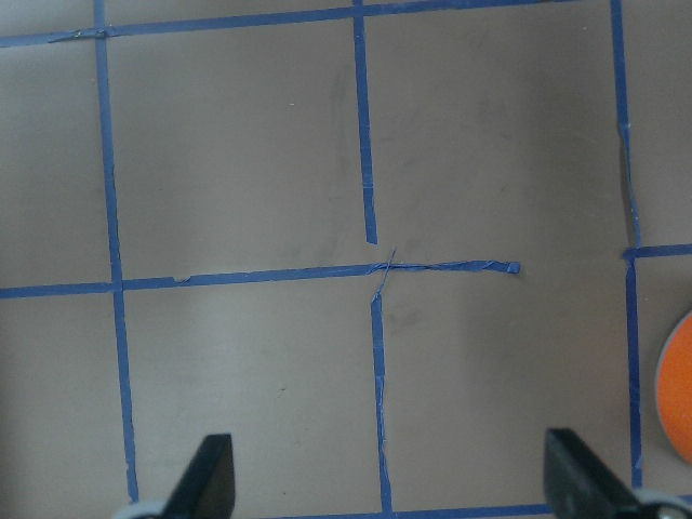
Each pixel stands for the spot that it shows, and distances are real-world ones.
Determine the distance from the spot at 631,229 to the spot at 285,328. ~331 millimeters.
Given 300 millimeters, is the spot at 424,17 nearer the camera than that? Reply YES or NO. NO.
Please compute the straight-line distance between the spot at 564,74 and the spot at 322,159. ~234 millimeters.
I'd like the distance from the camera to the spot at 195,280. ~470 millimeters.
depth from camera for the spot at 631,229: ~458 millimeters.
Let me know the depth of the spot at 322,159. ~465 millimeters.
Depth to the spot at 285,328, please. ~469 millimeters.
